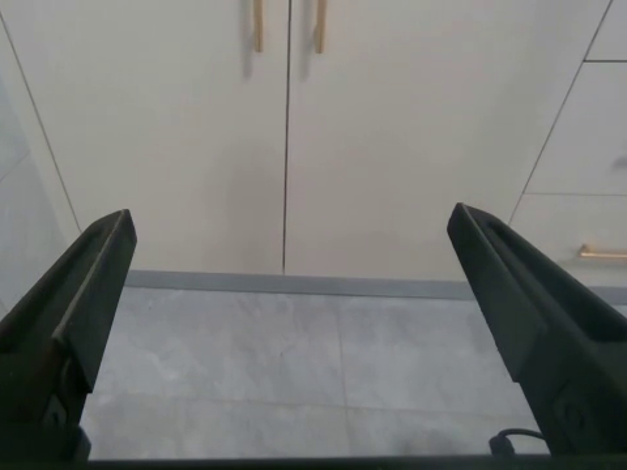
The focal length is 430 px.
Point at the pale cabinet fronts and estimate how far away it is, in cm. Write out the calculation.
Position in the image: (408, 131)
Edges: (288, 136), (543, 141)
Size in pixels = √((543 - 288)² + (141 - 136)²) = 255 px
Actual size ≈ 40.8 cm
Distance from the camera = focal length × actual size / size in pixels = 430 × 40.8 / 255 = 68.8 cm
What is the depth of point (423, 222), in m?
0.79
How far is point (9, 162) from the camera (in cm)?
68.3
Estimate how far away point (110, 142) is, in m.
0.72
